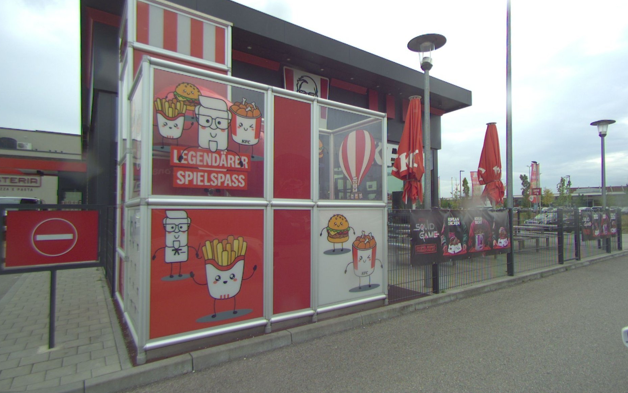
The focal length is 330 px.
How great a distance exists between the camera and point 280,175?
12.2 ft

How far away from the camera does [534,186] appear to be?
3057cm

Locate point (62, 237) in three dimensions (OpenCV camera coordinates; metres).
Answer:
(-2.45, 0.38, 3.25)

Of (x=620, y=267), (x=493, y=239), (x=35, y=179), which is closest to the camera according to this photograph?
(x=493, y=239)

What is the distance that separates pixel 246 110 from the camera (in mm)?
3487

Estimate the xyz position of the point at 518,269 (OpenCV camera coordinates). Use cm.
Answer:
(421, 143, 679)

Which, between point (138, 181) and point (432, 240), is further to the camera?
point (432, 240)

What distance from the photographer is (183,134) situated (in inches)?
141

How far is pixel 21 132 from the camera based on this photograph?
35879mm

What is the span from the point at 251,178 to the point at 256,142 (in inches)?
15.4

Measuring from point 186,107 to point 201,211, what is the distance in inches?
37.7

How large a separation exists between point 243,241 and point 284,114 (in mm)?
1415

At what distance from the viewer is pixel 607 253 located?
9672mm

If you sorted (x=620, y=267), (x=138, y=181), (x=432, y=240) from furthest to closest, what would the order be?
(x=620, y=267), (x=432, y=240), (x=138, y=181)

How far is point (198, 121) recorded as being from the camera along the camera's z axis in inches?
126

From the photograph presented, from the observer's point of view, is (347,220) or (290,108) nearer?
(290,108)

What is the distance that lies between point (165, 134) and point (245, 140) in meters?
0.79

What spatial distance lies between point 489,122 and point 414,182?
492 centimetres

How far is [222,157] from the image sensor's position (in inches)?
132

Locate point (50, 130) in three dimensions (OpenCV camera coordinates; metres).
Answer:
(-30.14, -7.21, 38.09)

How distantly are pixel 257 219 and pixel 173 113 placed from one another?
1272 mm

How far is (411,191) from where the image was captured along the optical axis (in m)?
8.88

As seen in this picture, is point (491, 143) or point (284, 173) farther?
point (491, 143)
